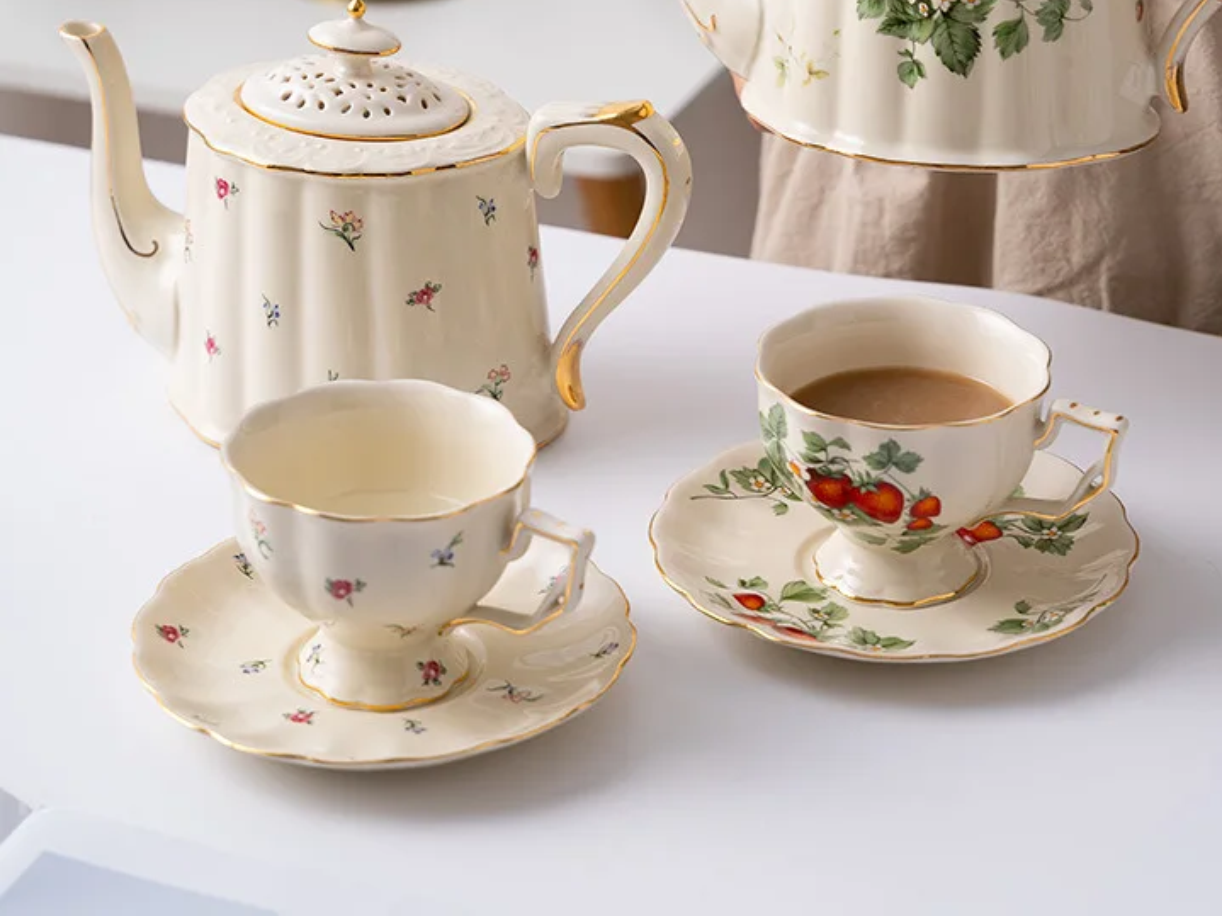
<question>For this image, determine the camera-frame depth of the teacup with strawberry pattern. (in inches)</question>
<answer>36.6 inches</answer>
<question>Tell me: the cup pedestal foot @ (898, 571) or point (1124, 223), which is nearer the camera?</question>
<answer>the cup pedestal foot @ (898, 571)</answer>
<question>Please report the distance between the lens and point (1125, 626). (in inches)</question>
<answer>38.3 inches</answer>
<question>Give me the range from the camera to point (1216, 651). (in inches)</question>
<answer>37.8 inches</answer>
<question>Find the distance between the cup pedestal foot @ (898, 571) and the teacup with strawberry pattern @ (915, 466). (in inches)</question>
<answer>2.1 inches</answer>
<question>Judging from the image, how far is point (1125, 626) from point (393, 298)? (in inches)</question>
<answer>10.1 inches</answer>
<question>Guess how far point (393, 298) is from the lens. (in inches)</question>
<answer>39.9 inches</answer>
